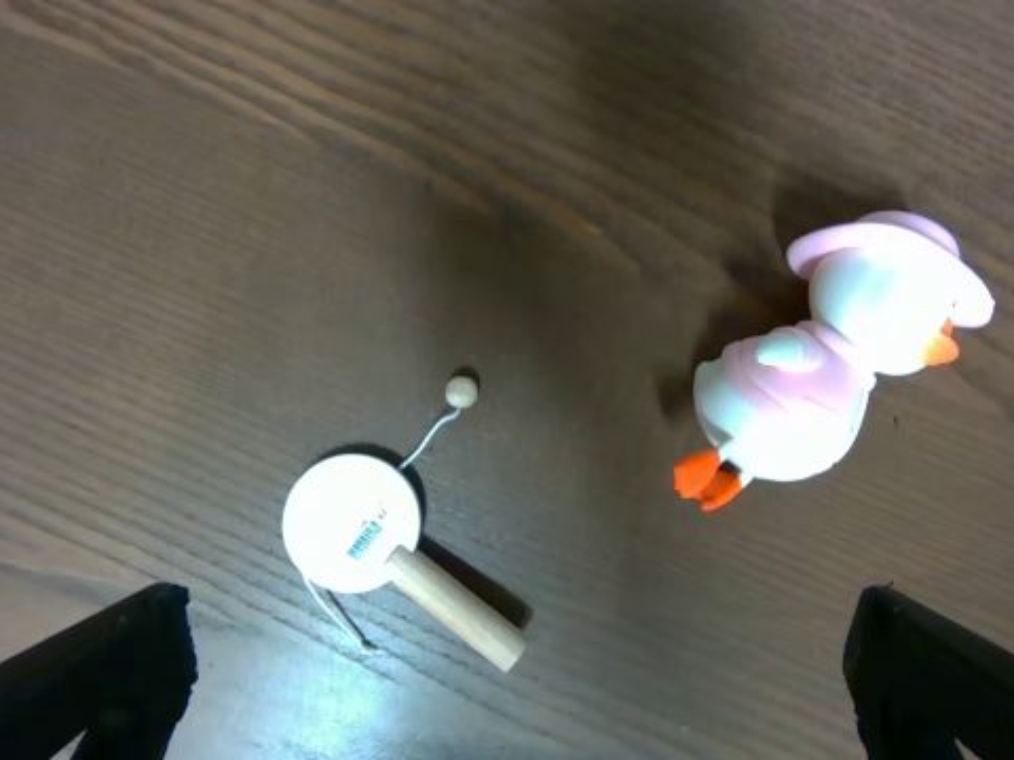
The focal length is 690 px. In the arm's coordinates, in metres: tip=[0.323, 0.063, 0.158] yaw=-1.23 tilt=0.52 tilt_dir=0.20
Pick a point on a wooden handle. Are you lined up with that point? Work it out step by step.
Wooden handle: pixel (427, 583)
Spot straight below the gripper: (473, 495)
Gap right in the picture: about -0.016 m
Gap up in the picture: about -0.030 m
Picture right, in the arm's axes = (cos(yaw), sin(yaw)) = (cos(-1.23), sin(-1.23)) = (0.334, -0.942)
Picture up, in the arm's axes = (-sin(yaw), cos(yaw)) = (0.942, 0.334)
Move = gap right * picture right + gap up * picture up = -0.016 * (0.334, -0.942) + (-0.030) * (0.942, 0.334) = (-0.034, 0.005) m
Goal = tip + move = (0.323, 0.063) + (-0.034, 0.005) = (0.289, 0.068) m
Length of the move = sqrt((-0.034)^2 + 0.005^2) = 0.034 m
Lined up (within 0.02 m)? 0.034 >= 0.02, so no
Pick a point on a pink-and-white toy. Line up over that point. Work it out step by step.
Pink-and-white toy: pixel (896, 292)
Spot straight below the gripper: (473, 495)
Gap right in the picture: about 0.135 m
Gap up in the picture: about 0.071 m
Picture right, in the arm's axes = (cos(yaw), sin(yaw)) = (cos(-1.23), sin(-1.23)) = (0.334, -0.942)
Picture up, in the arm's axes = (-sin(yaw), cos(yaw)) = (0.942, 0.334)
Move = gap right * picture right + gap up * picture up = 0.135 * (0.334, -0.942) + 0.071 * (0.942, 0.334) = (0.112, -0.103) m
Goal = tip + move = (0.323, 0.063) + (0.112, -0.103) = (0.435, -0.040) m
Length of the move = sqrt(0.112^2 + (-0.103)^2) = 0.152 m
Lined up before the move (within 0.02 m)? 0.152 >= 0.02, so no
